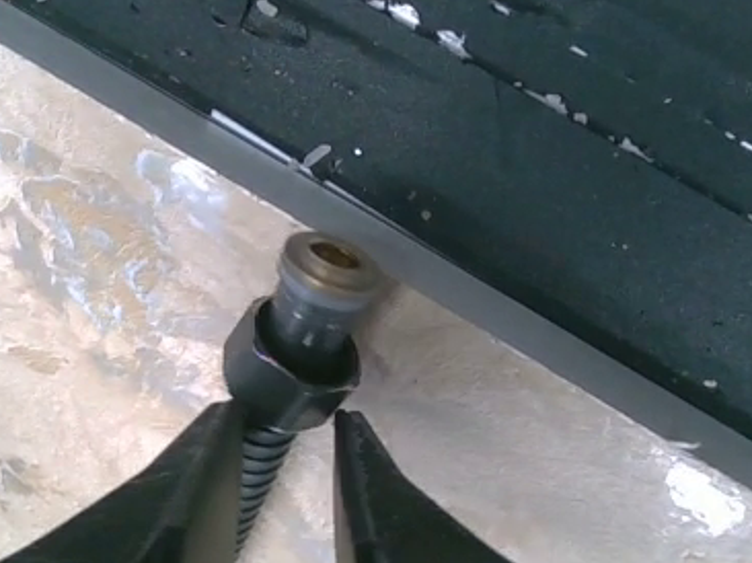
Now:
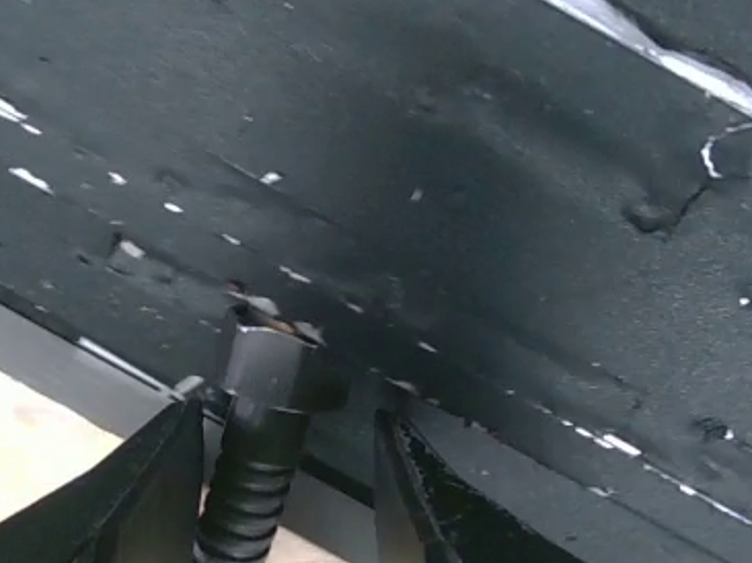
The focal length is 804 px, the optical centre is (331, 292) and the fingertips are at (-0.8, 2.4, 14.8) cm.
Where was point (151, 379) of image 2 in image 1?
[279, 152]
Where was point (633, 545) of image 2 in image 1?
out of view
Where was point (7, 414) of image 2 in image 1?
[144, 180]
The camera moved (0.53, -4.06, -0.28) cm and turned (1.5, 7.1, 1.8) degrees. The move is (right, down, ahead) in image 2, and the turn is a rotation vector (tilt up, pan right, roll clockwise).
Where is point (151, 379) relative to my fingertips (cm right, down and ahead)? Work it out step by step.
In image 1: (279, 152)
Lens distortion: small
Without the rotation = (279, 152) rotated by (-1.5, -7.1, -1.8) degrees = (174, 175)
Shift in y = 175 − 379 = -204 px
Pixels from centre = 175 − 292 = -117 px
Depth = (focal length × move down − pixels from centre × move ahead) / shift = (804 × (-4.06) − (-117) × (-0.28)) / (-204) = (-3264.24 − 32.76) / (-204) = -3297 / (-204) = 16.2 cm
Right of the camera = (x − centre x) × depth / focal length = (151 − 331) × 16.2 / 804 = -3.6 cm
Down from the camera = (y − centre y) × depth / focal length = (379 − 292) × 16.2 / 804 = 1.8 cm
Offset = (right, down, depth) − fingertips = (-3.6, 1.8, 16.2) − (-0.8, 2.4, 14.8) = (-2.8, -0.6, 1.4) cm
Between the fingers? maybe
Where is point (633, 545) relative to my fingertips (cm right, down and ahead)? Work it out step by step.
In image 1: out of view, so can't triangulate
Depth by eye ≈ 13.3 cm
Right of the camera = (x − centre x) × depth / focal length = (633 − 331) × 13.3 / 804 = 5.0 cm
Down from the camera = (y − centre y) × depth / focal length = (545 − 292) × 13.3 / 804 = 4.2 cm
Offset = (right, down, depth) − fingertips = (5.0, 4.2, 13.3) − (-0.8, 2.4, 14.8) = (5.8, 1.8, -1.5) cm
Between the fingers? no
